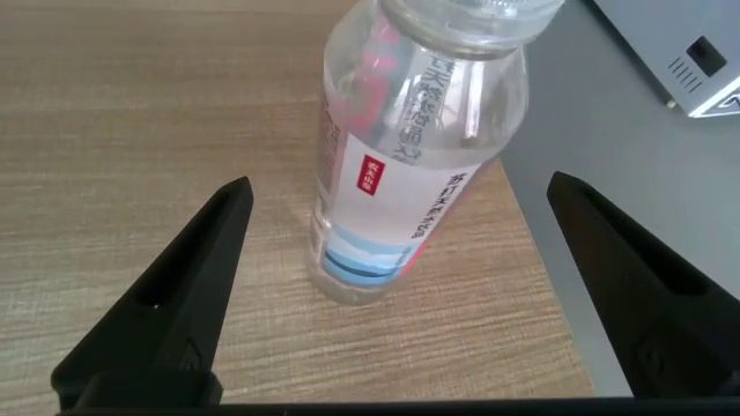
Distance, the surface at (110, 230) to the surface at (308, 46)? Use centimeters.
20 cm
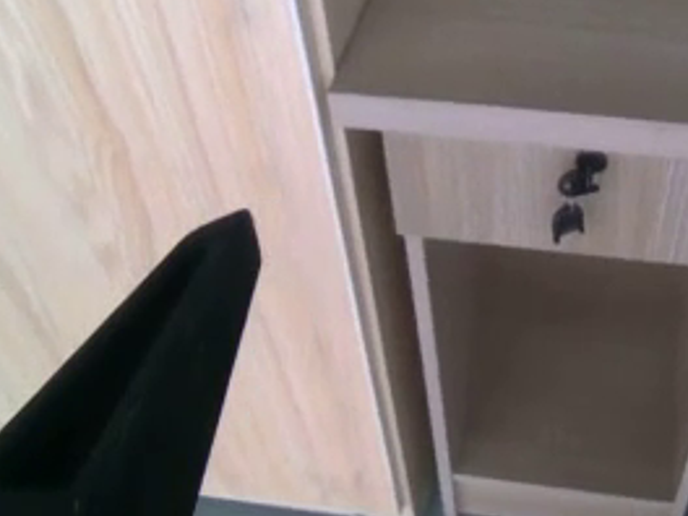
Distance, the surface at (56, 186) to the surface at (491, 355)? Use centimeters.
59 cm
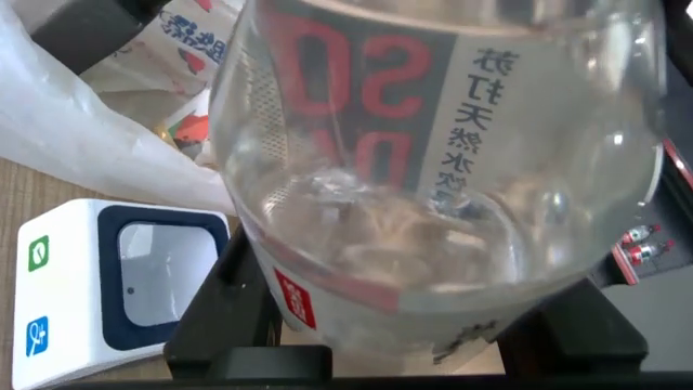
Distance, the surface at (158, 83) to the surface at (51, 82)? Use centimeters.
17 cm
